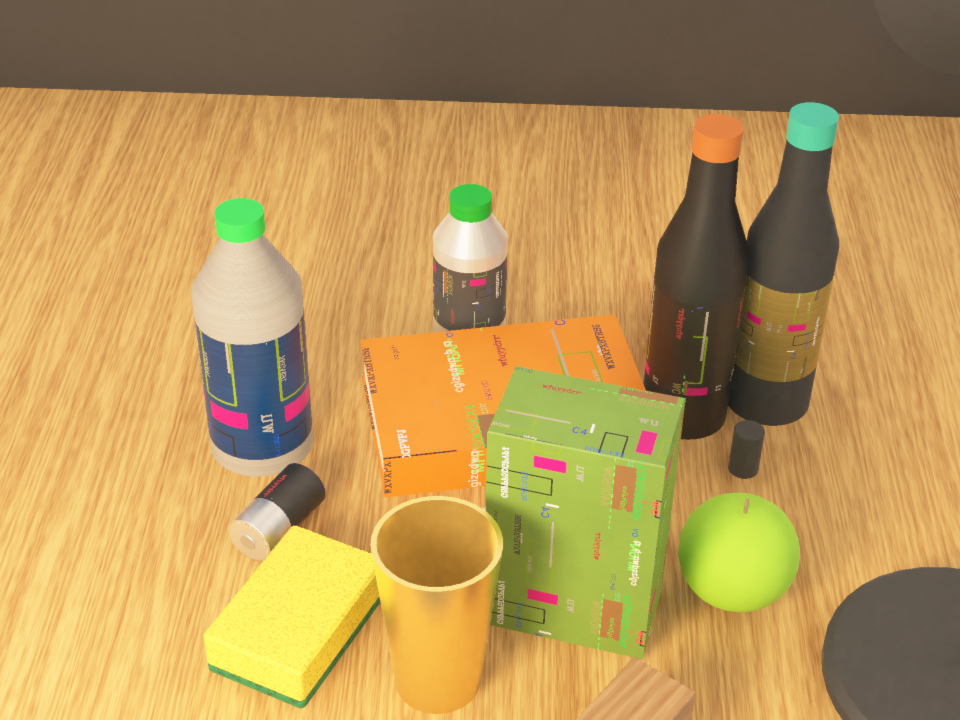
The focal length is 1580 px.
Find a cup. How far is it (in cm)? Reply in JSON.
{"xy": [437, 618], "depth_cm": 84.0}
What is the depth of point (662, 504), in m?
0.86
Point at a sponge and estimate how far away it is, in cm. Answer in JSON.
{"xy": [294, 617], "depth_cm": 91.7}
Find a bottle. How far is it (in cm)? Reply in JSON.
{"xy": [469, 263], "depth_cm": 111.2}
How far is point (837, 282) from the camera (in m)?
1.23
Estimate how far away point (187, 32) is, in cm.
141.0
